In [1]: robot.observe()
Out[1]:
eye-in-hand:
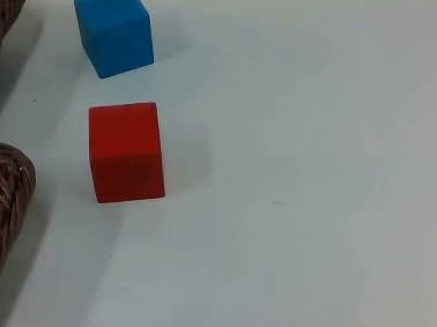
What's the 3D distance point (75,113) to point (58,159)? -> 1.9 inches.
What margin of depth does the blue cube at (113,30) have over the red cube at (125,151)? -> 3.6 inches.
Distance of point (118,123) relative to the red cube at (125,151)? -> 1.1 inches.
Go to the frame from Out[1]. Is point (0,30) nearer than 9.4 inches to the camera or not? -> Nope.
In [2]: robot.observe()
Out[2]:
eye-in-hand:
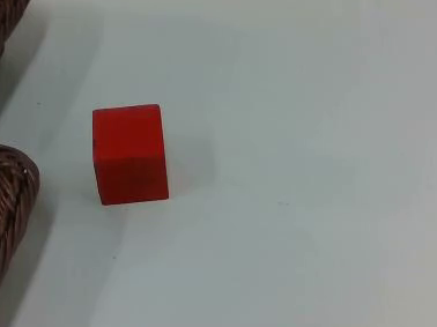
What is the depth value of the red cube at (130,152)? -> 18.2 inches.
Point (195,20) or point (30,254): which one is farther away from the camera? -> Point (195,20).
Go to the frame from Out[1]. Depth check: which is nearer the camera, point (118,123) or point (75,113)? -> Point (118,123).
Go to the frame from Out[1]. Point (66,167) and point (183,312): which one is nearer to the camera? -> Point (183,312).
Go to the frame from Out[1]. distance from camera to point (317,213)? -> 19.1 inches.
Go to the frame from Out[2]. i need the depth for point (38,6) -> 25.8 inches.
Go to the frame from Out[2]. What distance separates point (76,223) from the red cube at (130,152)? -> 2.6 inches.
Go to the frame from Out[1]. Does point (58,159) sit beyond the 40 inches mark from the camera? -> Nope.
